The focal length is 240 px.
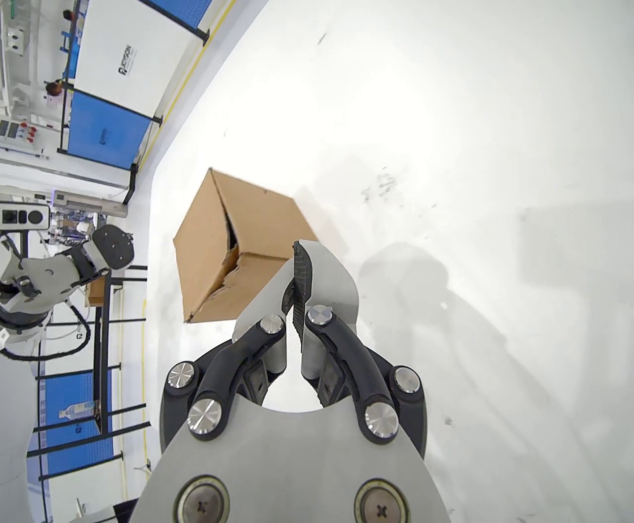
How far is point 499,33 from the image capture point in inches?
4.27

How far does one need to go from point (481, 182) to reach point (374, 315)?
9.6 cm

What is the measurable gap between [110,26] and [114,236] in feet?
9.550

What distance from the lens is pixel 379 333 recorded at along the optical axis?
0.480ft

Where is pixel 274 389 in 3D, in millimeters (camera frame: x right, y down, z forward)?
(-22, 119, 211)

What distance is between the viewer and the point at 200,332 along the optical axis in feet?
1.081

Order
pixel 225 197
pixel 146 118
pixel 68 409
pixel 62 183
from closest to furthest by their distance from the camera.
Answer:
pixel 225 197 < pixel 68 409 < pixel 146 118 < pixel 62 183

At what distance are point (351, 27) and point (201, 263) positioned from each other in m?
0.225

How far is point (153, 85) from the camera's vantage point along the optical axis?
96.00 inches

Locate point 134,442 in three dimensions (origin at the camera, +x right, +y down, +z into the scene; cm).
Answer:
(-185.2, 212.8, 260.9)

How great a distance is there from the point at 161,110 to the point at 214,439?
3.523 meters

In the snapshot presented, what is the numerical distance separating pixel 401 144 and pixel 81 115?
385.8 cm

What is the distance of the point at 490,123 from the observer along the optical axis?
0.367 feet

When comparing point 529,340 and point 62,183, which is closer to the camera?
point 529,340

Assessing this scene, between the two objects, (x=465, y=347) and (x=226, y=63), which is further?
(x=226, y=63)

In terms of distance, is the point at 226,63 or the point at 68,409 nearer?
the point at 226,63

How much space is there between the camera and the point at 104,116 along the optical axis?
2.662 meters

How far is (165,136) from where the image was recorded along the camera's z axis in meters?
2.628

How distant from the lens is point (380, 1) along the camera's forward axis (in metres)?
0.164

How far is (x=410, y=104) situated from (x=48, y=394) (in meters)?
4.208

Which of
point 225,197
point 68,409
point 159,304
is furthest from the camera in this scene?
point 68,409

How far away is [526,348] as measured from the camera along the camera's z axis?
3.74 inches

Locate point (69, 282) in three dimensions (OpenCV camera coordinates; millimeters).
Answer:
(-267, 31, 272)
